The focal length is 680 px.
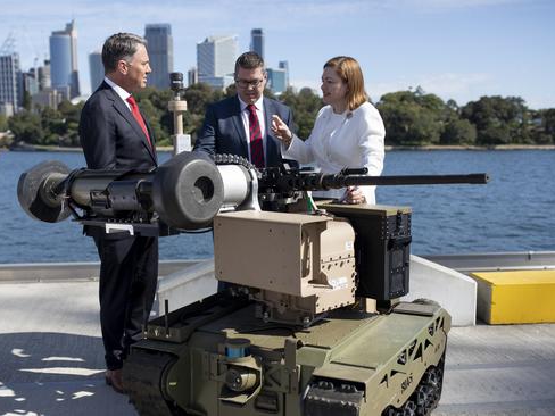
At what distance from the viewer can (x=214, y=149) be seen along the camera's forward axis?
4.36m

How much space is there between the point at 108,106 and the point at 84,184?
87cm

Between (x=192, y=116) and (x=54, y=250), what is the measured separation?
8.30 m

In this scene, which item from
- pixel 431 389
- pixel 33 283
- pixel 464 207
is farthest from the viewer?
pixel 464 207

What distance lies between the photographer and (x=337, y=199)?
3913mm

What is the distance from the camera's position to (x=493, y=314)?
5.95 m

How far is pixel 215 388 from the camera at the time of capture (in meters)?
3.24

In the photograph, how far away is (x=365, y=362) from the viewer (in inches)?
118

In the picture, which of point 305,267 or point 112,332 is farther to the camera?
point 112,332

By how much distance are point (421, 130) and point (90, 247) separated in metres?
43.8

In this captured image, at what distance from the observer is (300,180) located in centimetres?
331

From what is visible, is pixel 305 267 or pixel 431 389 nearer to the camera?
pixel 305 267

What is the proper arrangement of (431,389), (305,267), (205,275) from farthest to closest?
(205,275) > (431,389) > (305,267)

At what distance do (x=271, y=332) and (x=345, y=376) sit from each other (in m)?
0.56

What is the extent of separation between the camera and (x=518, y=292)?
19.4 feet

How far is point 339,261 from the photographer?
10.5 ft

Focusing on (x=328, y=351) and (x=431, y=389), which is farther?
(x=431, y=389)

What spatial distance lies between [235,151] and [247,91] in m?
0.39

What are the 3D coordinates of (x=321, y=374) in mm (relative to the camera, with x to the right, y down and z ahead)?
(188, 717, 2914)

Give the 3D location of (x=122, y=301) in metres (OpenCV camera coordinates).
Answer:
(-0.95, 0.57, 4.09)

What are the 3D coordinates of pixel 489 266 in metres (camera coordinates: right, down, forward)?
(2.34, 0.65, 7.54)

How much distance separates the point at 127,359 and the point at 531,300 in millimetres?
3948

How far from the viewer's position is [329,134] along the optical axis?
4047mm
